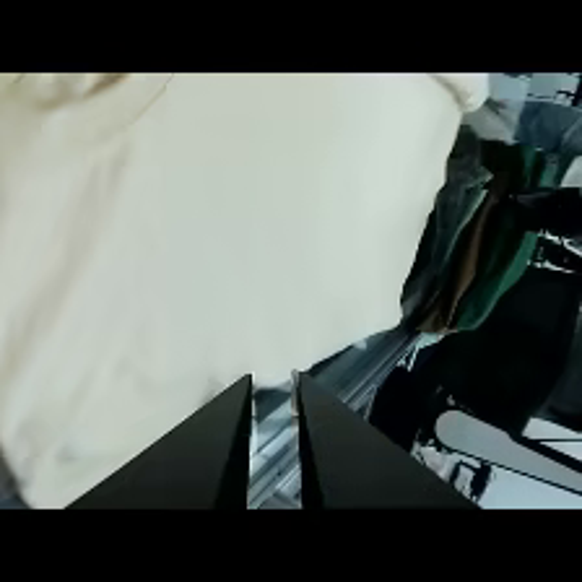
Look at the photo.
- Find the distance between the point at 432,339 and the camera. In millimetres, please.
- I'd estimate 1098 mm.
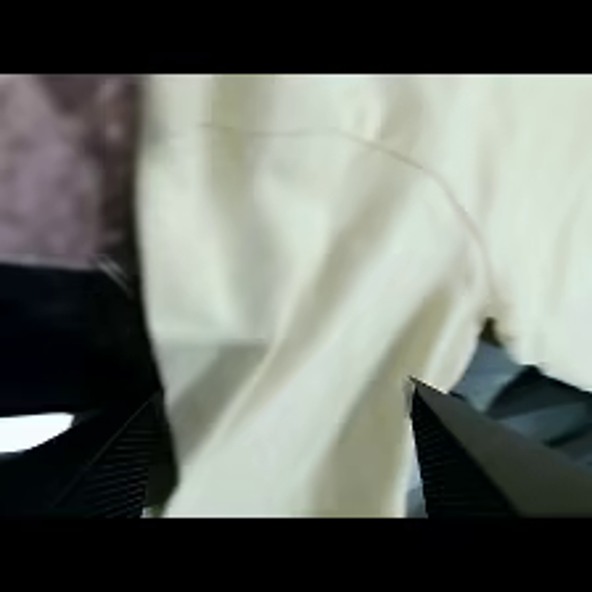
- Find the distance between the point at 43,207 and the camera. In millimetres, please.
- I'd estimate 151 mm.
